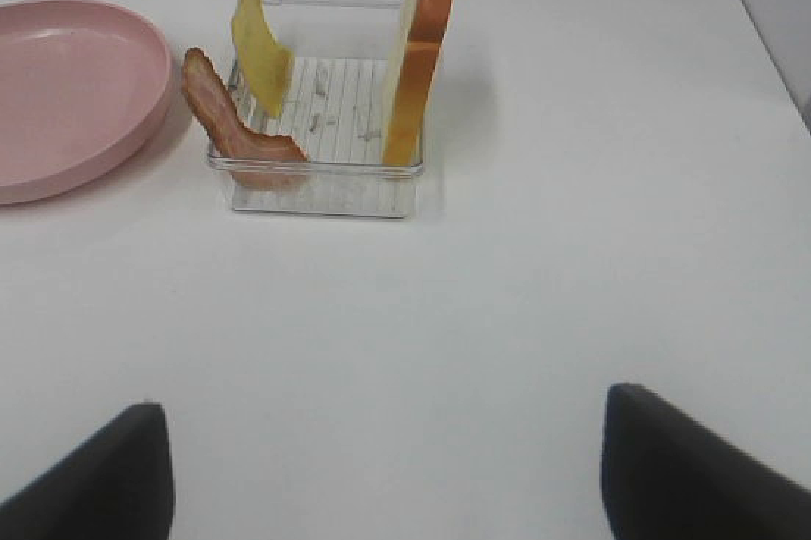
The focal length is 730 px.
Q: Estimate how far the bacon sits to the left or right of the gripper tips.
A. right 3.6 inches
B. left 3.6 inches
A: B. left 3.6 inches
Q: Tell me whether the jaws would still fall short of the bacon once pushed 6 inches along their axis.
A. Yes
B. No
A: A. Yes
